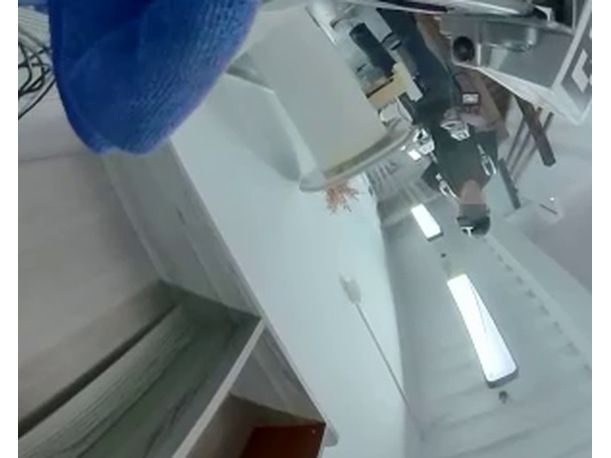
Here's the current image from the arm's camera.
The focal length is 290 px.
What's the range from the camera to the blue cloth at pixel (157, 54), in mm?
64 millimeters.
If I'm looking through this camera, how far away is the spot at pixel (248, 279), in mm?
393 millimeters.
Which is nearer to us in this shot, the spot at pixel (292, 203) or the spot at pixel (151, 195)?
The spot at pixel (151, 195).
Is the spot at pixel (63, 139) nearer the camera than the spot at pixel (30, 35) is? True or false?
False.
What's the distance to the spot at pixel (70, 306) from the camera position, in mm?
277 millimeters.
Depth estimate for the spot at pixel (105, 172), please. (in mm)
367 millimeters.
